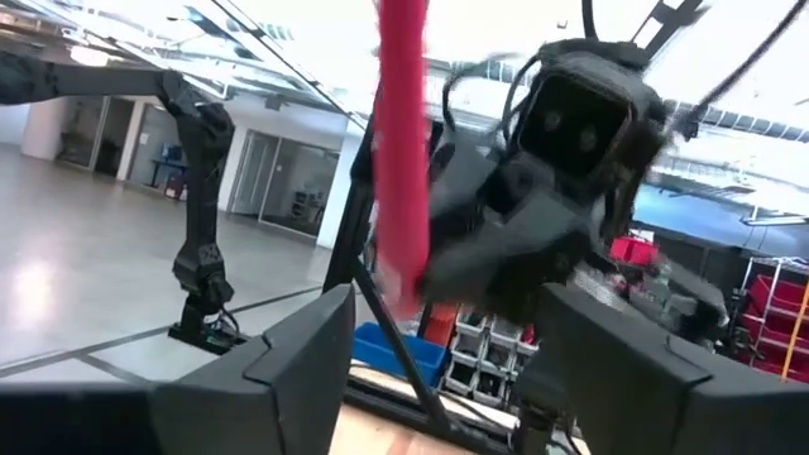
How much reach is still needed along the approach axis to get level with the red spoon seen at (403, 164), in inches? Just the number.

0.6

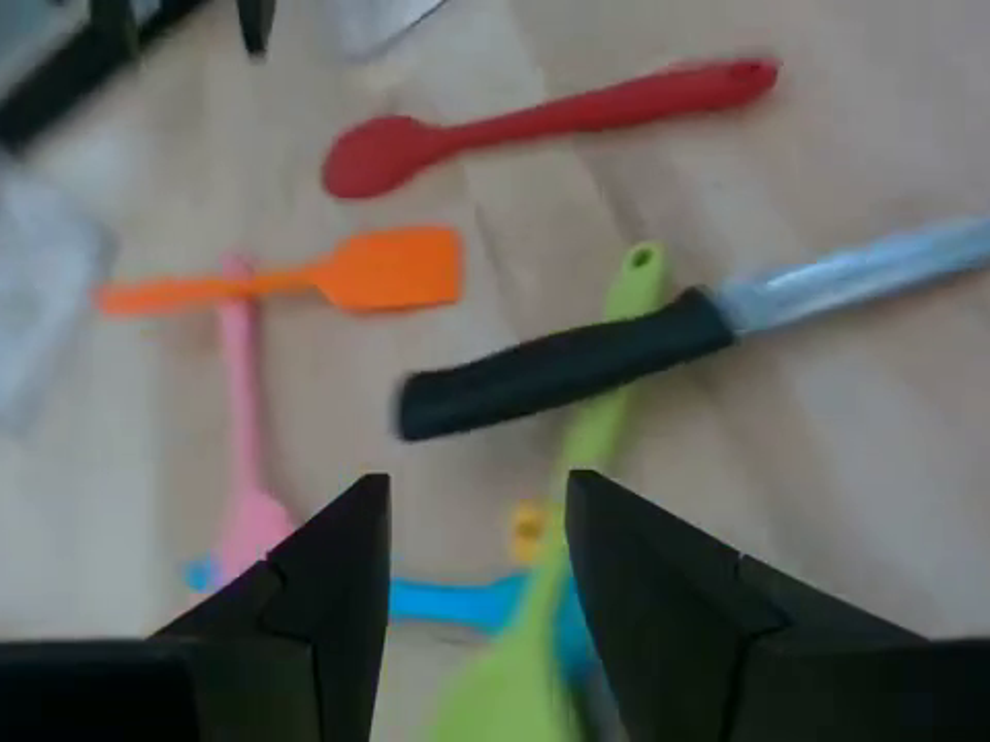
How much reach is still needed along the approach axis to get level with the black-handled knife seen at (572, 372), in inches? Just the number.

3.1

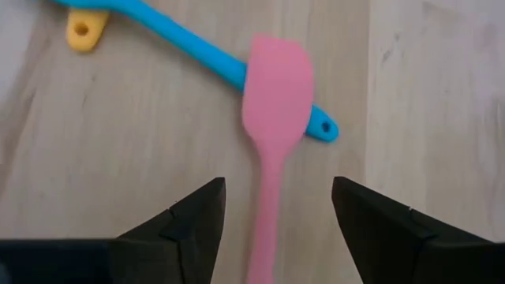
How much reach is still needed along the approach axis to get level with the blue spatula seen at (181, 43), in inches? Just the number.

1.9

